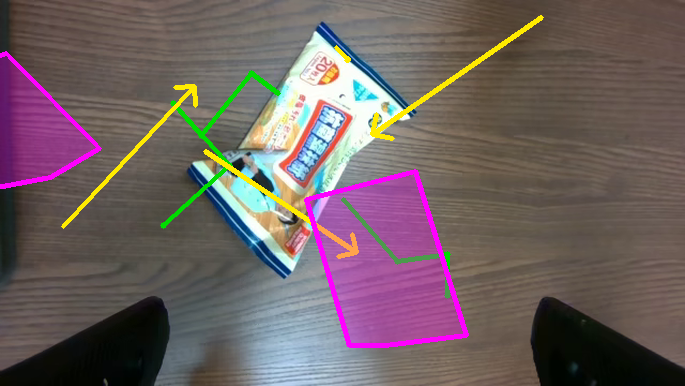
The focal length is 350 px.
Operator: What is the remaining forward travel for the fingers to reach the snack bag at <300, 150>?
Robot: 0.262 m
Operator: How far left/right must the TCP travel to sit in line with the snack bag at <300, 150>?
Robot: left by 0.043 m
